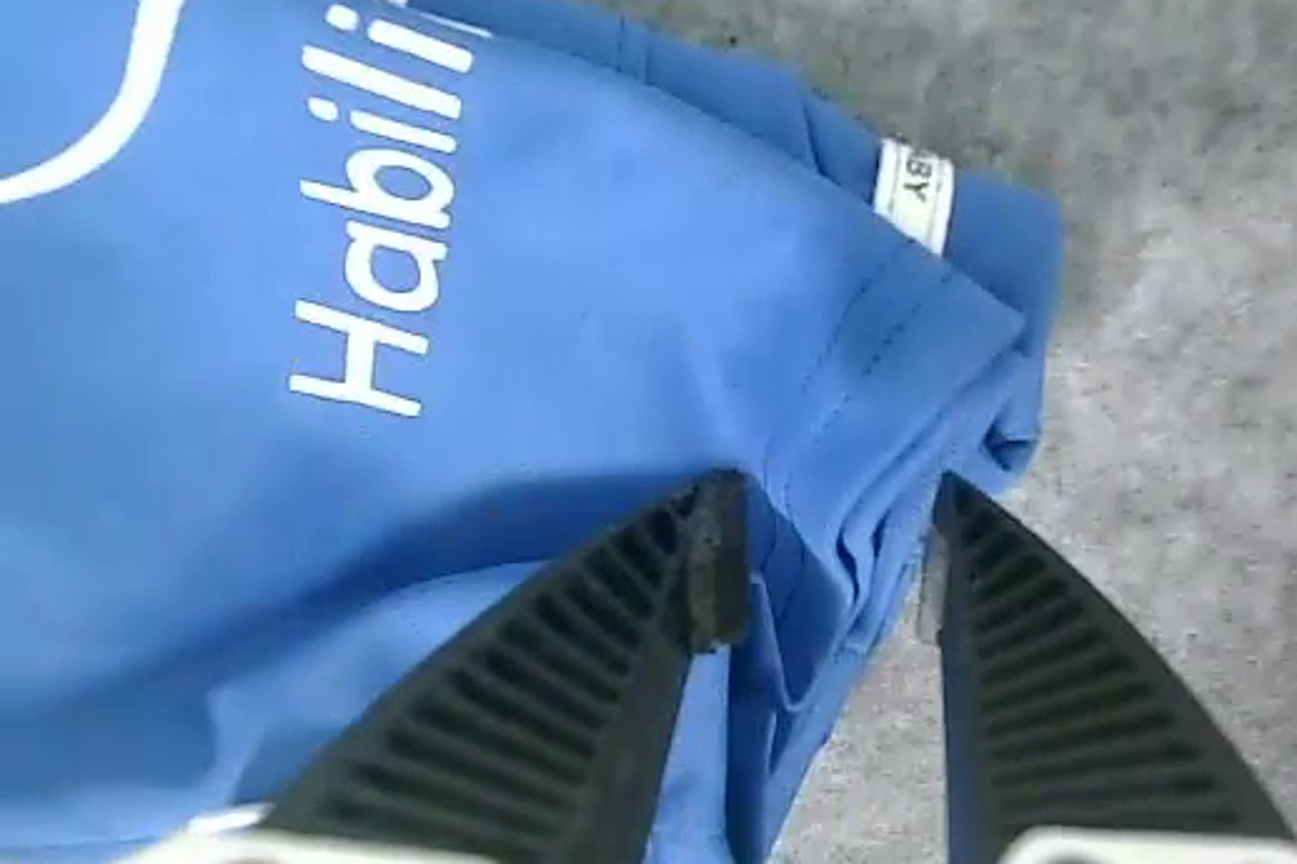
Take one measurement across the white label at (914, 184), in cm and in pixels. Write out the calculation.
Physical size ≈ 1.1 cm
Opposite edges: (907, 234), (920, 152)
Size in pixels = sqrt((920 - 907)^2 + (234 - 152)^2) = 83 px
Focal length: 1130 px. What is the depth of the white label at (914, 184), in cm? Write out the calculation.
Depth = focal length * physical size / size in pixels = 1130 * 1.1 / 83 = 15.0 cm
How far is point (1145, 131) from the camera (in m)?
0.17
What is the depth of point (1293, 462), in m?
0.20
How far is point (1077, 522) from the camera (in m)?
0.20
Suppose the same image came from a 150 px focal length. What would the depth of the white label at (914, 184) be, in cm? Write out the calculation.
Depth = focal length * physical size / size in pixels = 150 * 1.1 / 83 = 2.0 cm
